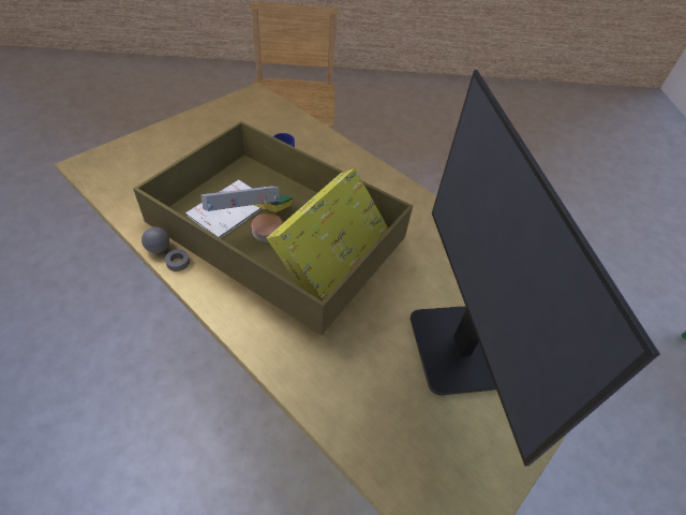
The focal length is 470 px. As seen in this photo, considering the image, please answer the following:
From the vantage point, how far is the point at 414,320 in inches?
44.00

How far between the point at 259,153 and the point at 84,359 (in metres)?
1.17

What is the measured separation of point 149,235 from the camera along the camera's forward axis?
116.2cm

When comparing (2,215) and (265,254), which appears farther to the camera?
(2,215)

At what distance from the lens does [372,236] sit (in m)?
1.22

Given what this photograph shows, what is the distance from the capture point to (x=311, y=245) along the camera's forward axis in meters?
1.08

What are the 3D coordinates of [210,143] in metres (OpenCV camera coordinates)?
(-0.380, -0.328, 1.338)

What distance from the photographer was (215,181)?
1.40 metres

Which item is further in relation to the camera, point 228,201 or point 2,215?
point 2,215

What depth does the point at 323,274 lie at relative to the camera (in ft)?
3.60

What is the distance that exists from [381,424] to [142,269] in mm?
1645

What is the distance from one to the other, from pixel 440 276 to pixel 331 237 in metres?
0.32

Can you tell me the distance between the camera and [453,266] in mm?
1044

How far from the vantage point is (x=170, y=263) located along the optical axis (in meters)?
1.17

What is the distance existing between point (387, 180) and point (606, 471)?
1371 mm

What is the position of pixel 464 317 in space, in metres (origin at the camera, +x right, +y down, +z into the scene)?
(0.268, 0.131, 1.025)

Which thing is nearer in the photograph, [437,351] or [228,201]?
[437,351]
